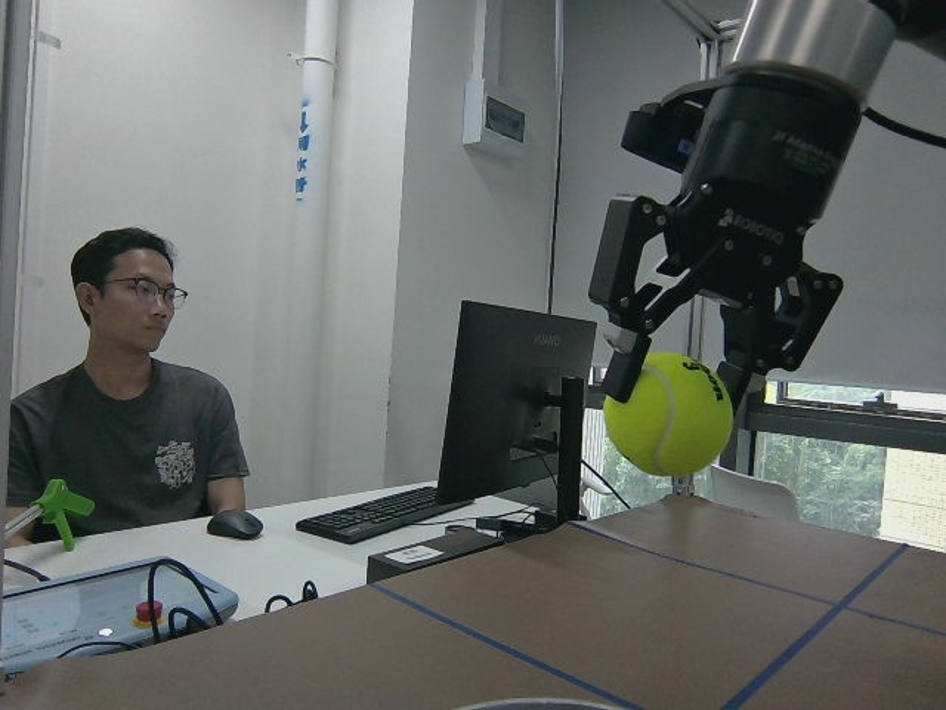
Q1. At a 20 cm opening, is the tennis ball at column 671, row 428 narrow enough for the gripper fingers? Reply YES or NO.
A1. YES

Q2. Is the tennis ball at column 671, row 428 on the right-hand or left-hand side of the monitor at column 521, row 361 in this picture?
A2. Right

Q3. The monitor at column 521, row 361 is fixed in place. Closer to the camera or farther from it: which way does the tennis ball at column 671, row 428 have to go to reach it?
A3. Farther

